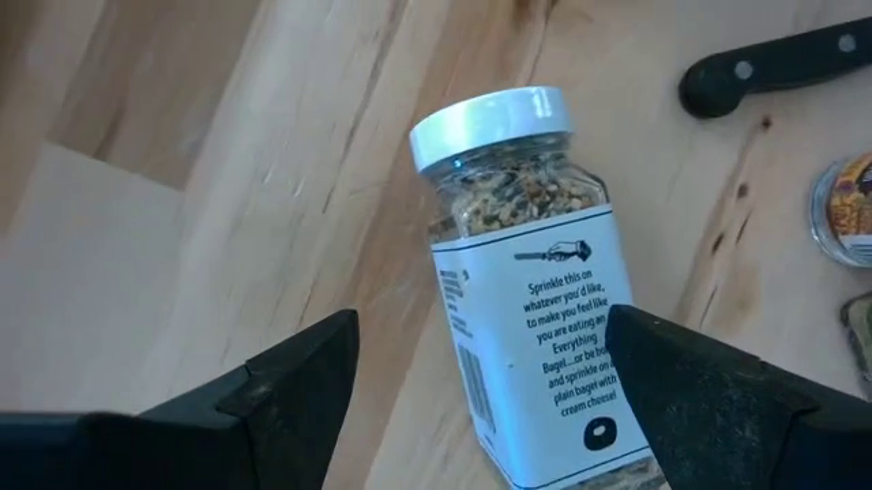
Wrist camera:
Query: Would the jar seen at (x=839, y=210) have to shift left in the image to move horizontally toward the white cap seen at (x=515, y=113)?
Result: yes
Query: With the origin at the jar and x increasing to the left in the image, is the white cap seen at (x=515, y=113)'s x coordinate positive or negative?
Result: positive
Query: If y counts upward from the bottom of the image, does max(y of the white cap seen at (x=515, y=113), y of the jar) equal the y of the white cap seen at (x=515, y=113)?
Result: yes
